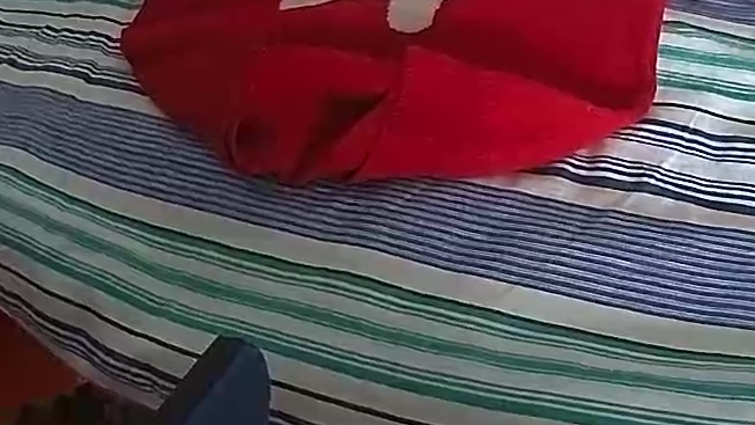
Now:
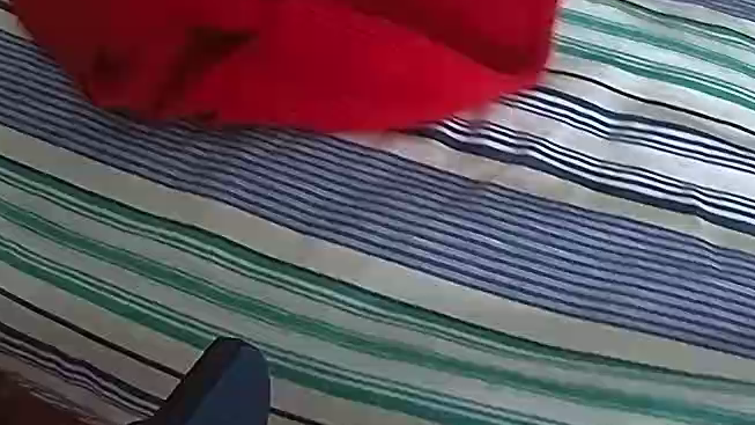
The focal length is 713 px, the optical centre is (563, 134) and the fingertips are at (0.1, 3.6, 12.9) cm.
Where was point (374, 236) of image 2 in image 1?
[512, 266]
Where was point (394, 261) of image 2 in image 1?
[533, 287]
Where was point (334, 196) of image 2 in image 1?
[472, 234]
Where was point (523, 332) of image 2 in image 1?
[654, 340]
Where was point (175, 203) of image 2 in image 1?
[325, 253]
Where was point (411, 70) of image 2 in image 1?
[529, 115]
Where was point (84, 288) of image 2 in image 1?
[244, 335]
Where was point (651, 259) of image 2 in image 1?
out of view
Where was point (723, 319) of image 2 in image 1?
out of view
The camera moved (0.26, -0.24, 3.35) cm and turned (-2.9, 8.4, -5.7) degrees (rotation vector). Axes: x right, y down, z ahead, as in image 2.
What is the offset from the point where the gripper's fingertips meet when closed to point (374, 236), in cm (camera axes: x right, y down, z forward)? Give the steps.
In image 1: (512, 266)
Lens distortion: too large to triangulate
Depth by eye ≈ 28.6 cm
Right of the camera ≈ -7.8 cm
Down from the camera ≈ 4.2 cm
Offset = (right, down, depth) − fingertips = (-7.8, 4.2, 28.6) − (0.1, 3.6, 12.9) = (-7.9, 0.6, 15.7) cm
Is that point where the fingertips would close? no
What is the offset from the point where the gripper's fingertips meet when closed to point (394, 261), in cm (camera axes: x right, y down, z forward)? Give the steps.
In image 1: (533, 287)
Lens distortion: too large to triangulate
Depth by eye ≈ 28.1 cm
Right of the camera ≈ -6.9 cm
Down from the camera ≈ 5.1 cm
Offset = (right, down, depth) − fingertips = (-6.9, 5.1, 28.1) − (0.1, 3.6, 12.9) = (-7.0, 1.5, 15.2) cm
Is that point where the fingertips would close? no
